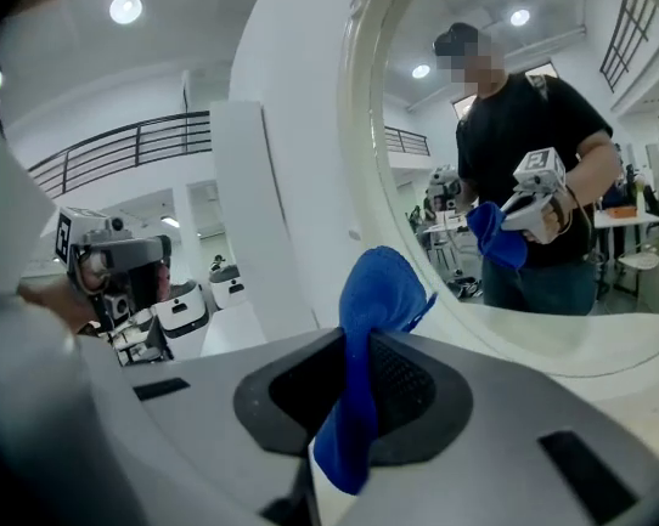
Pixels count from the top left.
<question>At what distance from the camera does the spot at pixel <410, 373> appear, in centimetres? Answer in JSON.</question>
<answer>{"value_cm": 6.9}</answer>
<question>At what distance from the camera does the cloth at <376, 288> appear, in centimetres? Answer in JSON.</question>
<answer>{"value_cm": 10.8}</answer>
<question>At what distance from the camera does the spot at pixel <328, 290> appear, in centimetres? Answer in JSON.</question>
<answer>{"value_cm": 64.7}</answer>
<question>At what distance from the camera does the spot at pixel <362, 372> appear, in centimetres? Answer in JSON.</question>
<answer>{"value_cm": 10.2}</answer>
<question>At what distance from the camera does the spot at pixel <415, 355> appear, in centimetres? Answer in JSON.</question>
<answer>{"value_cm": 7.2}</answer>
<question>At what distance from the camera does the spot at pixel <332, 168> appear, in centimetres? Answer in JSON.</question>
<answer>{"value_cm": 37.8}</answer>
